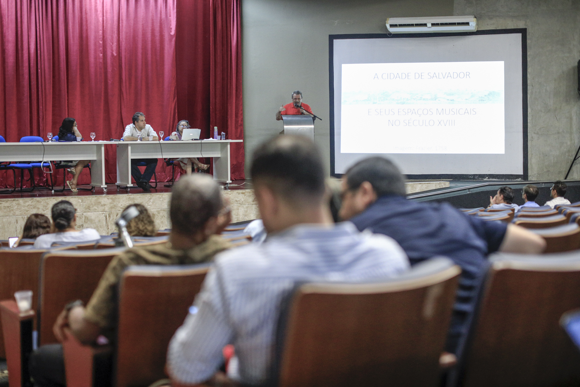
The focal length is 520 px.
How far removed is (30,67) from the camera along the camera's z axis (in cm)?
798

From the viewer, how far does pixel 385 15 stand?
354 inches

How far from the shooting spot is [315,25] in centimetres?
914

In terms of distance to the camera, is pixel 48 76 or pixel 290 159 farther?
pixel 48 76

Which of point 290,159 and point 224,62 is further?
point 224,62

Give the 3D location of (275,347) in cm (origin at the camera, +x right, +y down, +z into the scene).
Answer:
(-3, 27, 92)

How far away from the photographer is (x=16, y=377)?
1.89 metres

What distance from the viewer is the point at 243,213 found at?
23.2 ft

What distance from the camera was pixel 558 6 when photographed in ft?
28.8

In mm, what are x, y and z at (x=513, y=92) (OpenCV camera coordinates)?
(3791, -1710, 8797)

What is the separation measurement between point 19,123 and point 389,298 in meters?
8.45

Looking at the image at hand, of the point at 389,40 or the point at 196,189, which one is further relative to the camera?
the point at 389,40

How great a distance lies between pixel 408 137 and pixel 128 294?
8171 mm

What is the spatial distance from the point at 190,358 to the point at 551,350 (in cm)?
77

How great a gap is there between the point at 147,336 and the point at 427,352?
71cm

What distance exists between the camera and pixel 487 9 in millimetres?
8805

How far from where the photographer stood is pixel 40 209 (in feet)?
19.9

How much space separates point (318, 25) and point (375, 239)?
862cm

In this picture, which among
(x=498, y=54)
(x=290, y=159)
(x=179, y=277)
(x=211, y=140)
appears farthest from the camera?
(x=498, y=54)

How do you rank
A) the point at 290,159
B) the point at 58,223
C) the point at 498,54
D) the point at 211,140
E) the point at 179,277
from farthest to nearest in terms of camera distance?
1. the point at 498,54
2. the point at 211,140
3. the point at 58,223
4. the point at 179,277
5. the point at 290,159

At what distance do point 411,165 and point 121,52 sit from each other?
5255mm

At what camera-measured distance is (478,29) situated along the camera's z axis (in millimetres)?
8828

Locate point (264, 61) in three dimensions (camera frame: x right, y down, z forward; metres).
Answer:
(-0.45, -2.35, 9.25)
